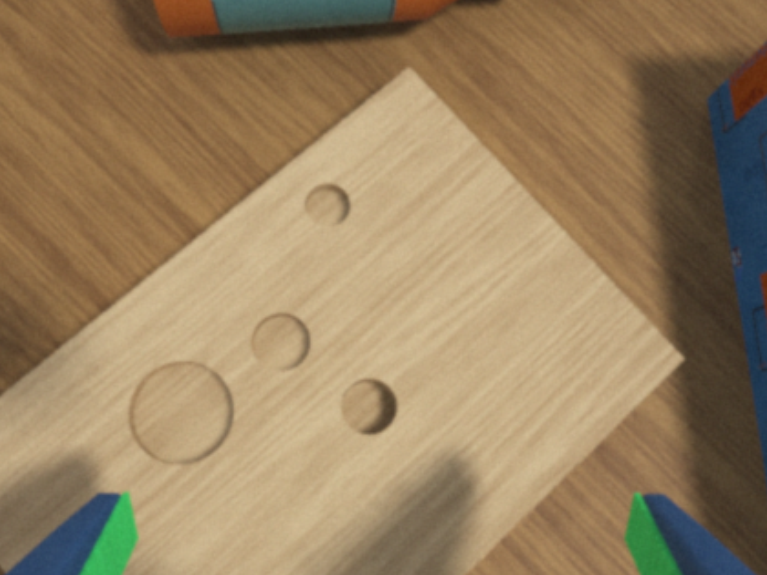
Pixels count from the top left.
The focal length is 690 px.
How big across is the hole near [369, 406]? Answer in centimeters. 1.5 cm
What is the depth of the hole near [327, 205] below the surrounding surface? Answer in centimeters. 0.5 cm
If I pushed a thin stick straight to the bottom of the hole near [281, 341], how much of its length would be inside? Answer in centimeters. 0.5 cm
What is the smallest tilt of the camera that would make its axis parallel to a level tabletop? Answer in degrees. 75 degrees
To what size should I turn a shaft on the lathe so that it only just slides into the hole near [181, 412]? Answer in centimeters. 2.8 cm
